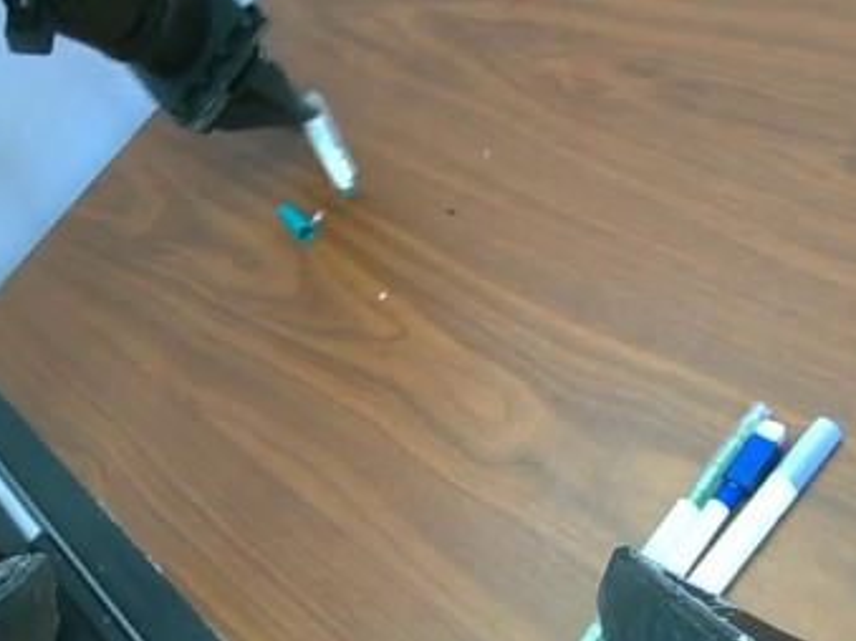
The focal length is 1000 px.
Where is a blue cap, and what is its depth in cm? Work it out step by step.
Pixel: (748, 468)
Endpoints: (722, 502), (780, 425)
Size in pixels = √((780 - 722)² + (502 - 425)²) = 96 px
Real size ≈ 3.9 cm
Depth = focal length · real size / size in pixels = 1000 · 3.9 / 96 = 40.6 cm
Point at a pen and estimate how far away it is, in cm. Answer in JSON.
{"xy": [753, 523], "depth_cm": 38.9}
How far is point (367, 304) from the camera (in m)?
0.55
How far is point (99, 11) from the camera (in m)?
0.48
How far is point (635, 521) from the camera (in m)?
0.42
